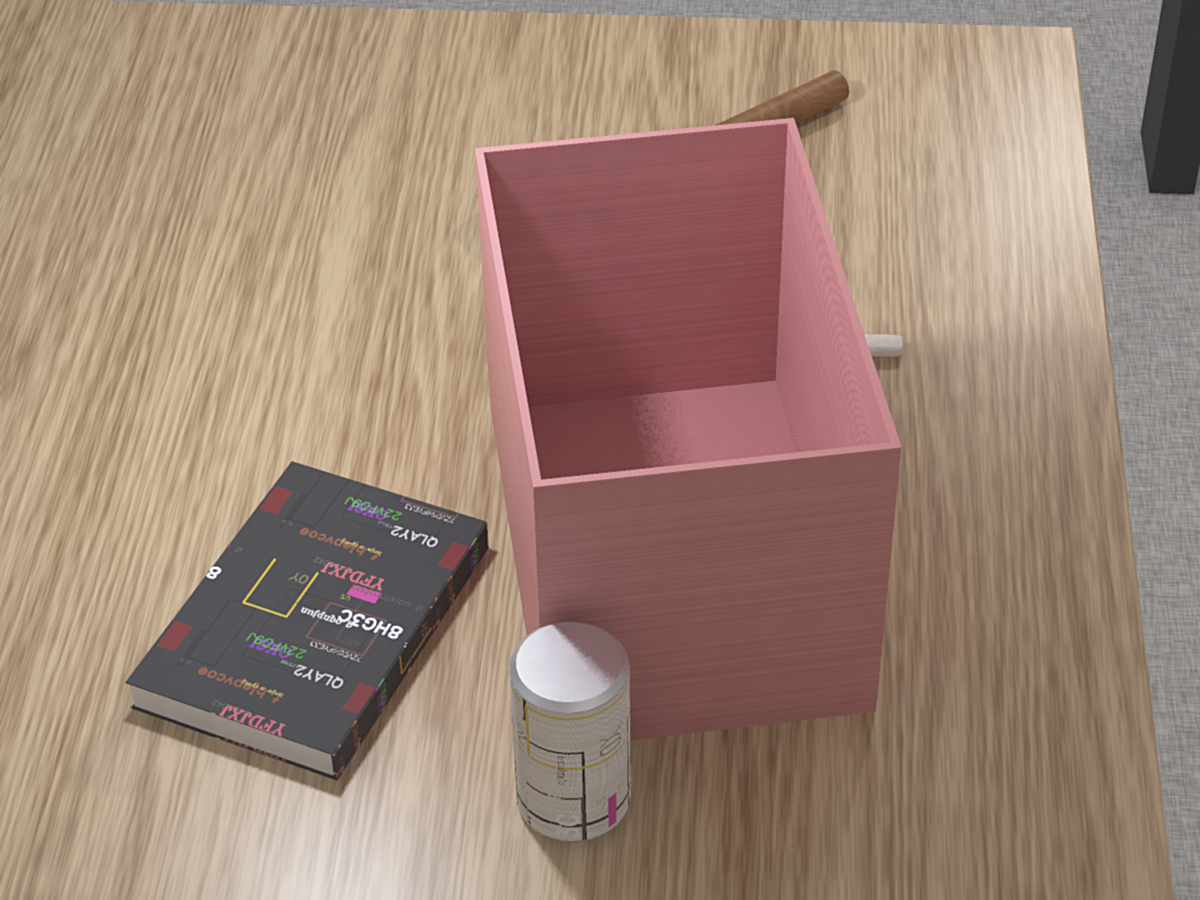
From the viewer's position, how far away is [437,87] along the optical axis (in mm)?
1979

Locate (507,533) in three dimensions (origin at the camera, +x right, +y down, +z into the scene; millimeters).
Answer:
(-60, 54, 1628)

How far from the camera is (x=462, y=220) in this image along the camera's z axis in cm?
185.9

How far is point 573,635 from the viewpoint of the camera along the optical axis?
1400mm

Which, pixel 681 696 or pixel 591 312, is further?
pixel 591 312

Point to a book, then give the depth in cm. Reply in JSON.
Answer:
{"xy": [310, 619], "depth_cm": 154.3}

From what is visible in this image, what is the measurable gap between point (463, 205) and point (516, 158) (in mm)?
312

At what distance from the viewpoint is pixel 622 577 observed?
1404 millimetres

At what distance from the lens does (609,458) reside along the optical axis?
1.672 metres

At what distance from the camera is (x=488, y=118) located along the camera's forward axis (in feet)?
6.395

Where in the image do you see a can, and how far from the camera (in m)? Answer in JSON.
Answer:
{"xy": [571, 730], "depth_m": 1.376}

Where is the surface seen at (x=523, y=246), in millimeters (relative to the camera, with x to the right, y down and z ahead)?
(-49, -130, 1613)

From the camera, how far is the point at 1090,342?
5.752 ft

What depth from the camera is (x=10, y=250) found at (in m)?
1.841

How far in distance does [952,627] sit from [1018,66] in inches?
23.70

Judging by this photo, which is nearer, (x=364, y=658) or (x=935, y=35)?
(x=364, y=658)

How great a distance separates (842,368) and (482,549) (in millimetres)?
275

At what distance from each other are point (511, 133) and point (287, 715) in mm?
609

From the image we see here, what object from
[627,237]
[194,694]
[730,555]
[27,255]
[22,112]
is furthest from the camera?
[22,112]
